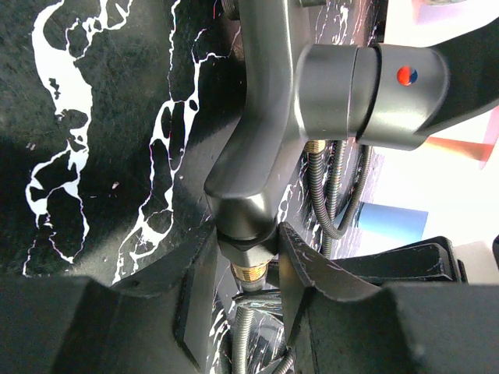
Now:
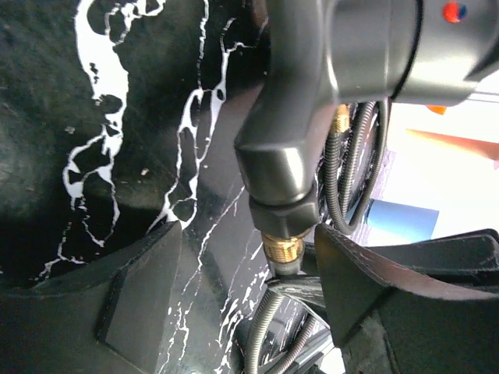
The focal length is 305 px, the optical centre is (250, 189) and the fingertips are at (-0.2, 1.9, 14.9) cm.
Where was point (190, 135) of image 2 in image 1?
[163, 146]
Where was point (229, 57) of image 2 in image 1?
[201, 67]
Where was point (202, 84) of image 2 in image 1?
[173, 95]
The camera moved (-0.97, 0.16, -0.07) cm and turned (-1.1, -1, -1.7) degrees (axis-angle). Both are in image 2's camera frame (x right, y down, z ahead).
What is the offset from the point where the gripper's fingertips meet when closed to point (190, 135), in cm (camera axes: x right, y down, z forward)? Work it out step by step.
In image 1: (163, 146)
Lens distortion: small
With the camera's turn undone = (163, 146) rotated by (1.1, 1, 1.7) degrees = (170, 138)
Parallax in x = 170 - 190 = -20 px
Pixels from centre = 170 - 250 = -80 px
Depth = (focal length × move right - pixels from centre × move ahead) / parallax = (305 × (-0.97) - (-80) × (-0.07)) / (-20) = (-295.85 - 5.6) / (-20) = -301.45 / (-20) = 15.1 cm
Right of the camera = (x - centre x) × depth / focal length = (190 - 250) × 15.1 / 305 = -3.0 cm
Down from the camera = (y - centre y) × depth / focal length = (135 - 189) × 15.1 / 305 = -2.7 cm
Offset = (right, down, depth) - fingertips = (-3.0, -2.7, 15.1) - (-0.2, 1.9, 14.9) = (-2.8, -4.6, 0.2) cm
Between the fingers? no
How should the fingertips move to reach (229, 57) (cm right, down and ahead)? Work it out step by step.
In image 1: (201, 67)
Lens distortion: small
With the camera's turn undone = (201, 67) rotated by (1.1, 1, 1.7) degrees = (210, 59)
Parallax in x = 210 - 229 = -19 px
Pixels from centre = 210 - 250 = -40 px
Depth = (focal length × move right - pixels from centre × move ahead) / parallax = (305 × (-0.97) - (-40) × (-0.07)) / (-19) = (-295.85 - 2.8) / (-19) = -298.65 / (-19) = 15.7 cm
Right of the camera = (x - centre x) × depth / focal length = (229 - 250) × 15.7 / 305 = -1.1 cm
Down from the camera = (y - centre y) × depth / focal length = (57 - 189) × 15.7 / 305 = -6.8 cm
Offset = (right, down, depth) - fingertips = (-1.1, -6.8, 15.7) - (-0.2, 1.9, 14.9) = (-0.9, -8.7, 0.8) cm
Between the fingers? no
